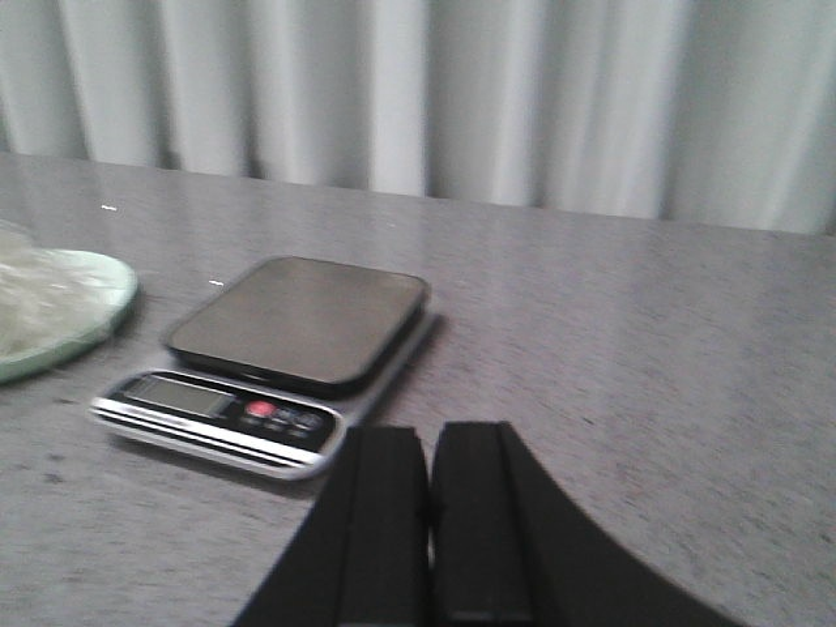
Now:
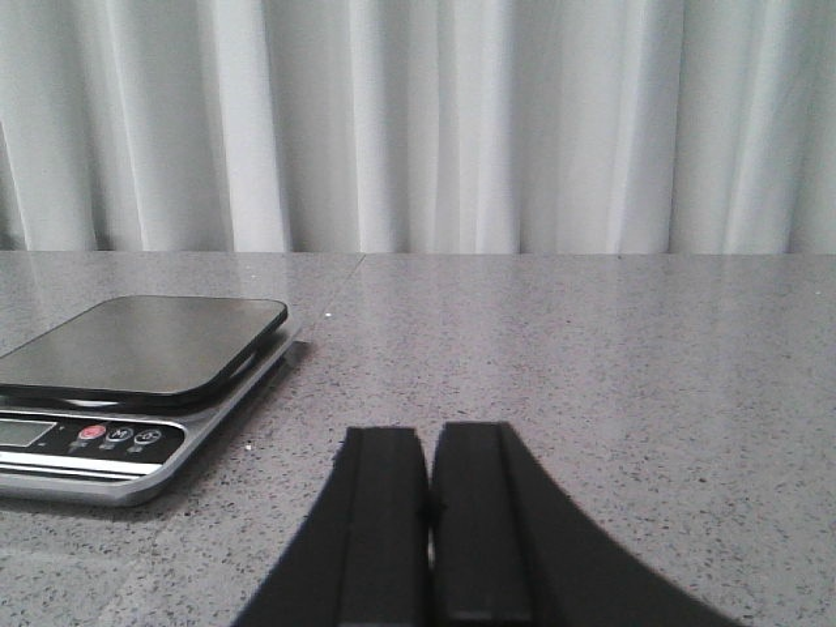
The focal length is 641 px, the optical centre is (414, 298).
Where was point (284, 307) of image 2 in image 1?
[423, 286]
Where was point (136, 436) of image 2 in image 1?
[297, 419]
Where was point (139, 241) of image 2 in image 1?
[286, 170]
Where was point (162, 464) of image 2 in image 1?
[319, 453]
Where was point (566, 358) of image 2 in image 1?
[702, 369]
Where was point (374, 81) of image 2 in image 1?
[530, 24]
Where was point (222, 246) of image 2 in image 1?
[362, 182]
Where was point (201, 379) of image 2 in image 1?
[354, 368]
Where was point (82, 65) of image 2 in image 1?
out of view
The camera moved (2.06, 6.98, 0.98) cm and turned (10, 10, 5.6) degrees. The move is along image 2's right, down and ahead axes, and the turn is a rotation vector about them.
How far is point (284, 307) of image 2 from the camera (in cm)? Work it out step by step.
Same point in image 1: (423, 286)
Lens distortion: small
With the camera's turn undone = (423, 286) rotated by (-10, -10, -5.6) degrees = (314, 404)
Disparity in y = 404 - 307 = 97 px
Pixels from centre = 404 - 298 = 106 px
Depth = (focal length × move down - pixels from centre × move ahead) / disparity = (641 × 6.98 - 106 × 0.98) / 97 = (4474.18 - 103.88) / 97 = 4370.3 / 97 = 45.1 cm
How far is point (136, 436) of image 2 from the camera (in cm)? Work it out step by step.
Same point in image 1: (297, 419)
Lens distortion: small
With the camera's turn undone = (297, 419) rotated by (-10, -10, -5.6) degrees = (186, 568)
Disparity in y = 568 - 436 = 132 px
Pixels from centre = 568 - 298 = 270 px
Depth = (focal length × move down - pixels from centre × move ahead) / disparity = (641 × 6.98 - 270 × 0.98) / 132 = (4474.18 - 264.6) / 132 = 4209.58 / 132 = 31.9 cm
